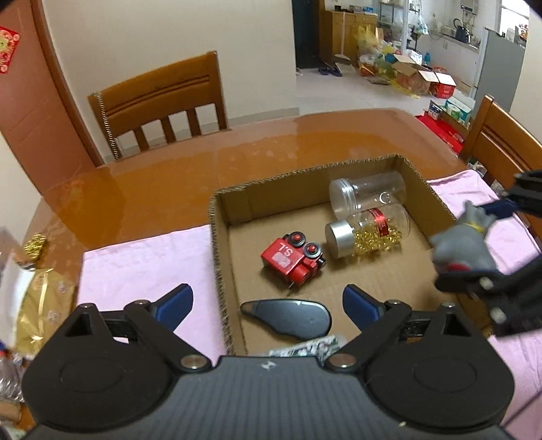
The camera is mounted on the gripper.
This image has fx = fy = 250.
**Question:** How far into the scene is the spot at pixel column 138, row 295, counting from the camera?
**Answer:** 28 centimetres

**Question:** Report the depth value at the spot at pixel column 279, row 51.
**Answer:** 158 centimetres

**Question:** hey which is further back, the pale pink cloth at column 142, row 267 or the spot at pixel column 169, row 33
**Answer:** The spot at pixel column 169, row 33

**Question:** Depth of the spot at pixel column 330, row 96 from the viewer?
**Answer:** 230 centimetres

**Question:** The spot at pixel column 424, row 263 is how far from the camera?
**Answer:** 26 centimetres

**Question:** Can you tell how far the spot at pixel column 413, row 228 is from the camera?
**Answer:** 29 centimetres

